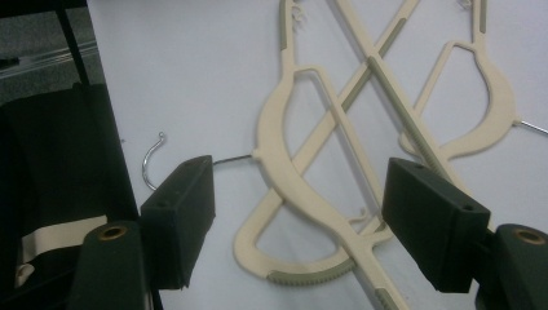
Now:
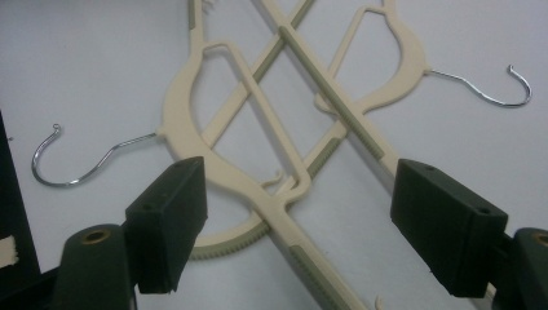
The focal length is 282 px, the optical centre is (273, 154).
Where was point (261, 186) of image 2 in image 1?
[348, 222]
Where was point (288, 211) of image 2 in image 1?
[374, 252]
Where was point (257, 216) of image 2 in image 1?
[345, 252]
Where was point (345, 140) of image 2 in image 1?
hidden
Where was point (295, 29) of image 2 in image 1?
[382, 58]
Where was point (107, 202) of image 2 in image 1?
hidden
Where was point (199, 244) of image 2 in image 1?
[289, 271]
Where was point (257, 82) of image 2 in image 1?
[345, 112]
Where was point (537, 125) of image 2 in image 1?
out of view
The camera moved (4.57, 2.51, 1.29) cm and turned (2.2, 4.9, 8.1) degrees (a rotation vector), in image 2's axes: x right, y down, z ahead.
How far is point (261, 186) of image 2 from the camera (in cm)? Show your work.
In image 1: (348, 222)
Lens distortion: small
With the camera's turn undone = (348, 222) rotated by (-2.2, -4.9, -8.1) degrees = (333, 223)
Parallax in x = 333 - 261 = 72 px
Pixels from centre = 333 - 273 = 60 px
Depth = (focal length * move right - pixels from centre * move ahead) / parallax = (282 * 4.57 - 60 * 1.29) / 72 = (1288.74 - 77.4) / 72 = 1211.34 / 72 = 16.8 cm
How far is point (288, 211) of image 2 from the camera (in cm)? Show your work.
In image 1: (374, 252)
Lens distortion: small
With the camera's turn undone = (374, 252) rotated by (-2.2, -4.9, -8.1) degrees = (362, 248)
Parallax in x = 362 - 288 = 74 px
Pixels from centre = 362 - 273 = 89 px
Depth = (focal length * move right - pixels from centre * move ahead) / parallax = (282 * 4.57 - 89 * 1.29) / 74 = (1288.74 - 114.81) / 74 = 1173.93 / 74 = 15.9 cm
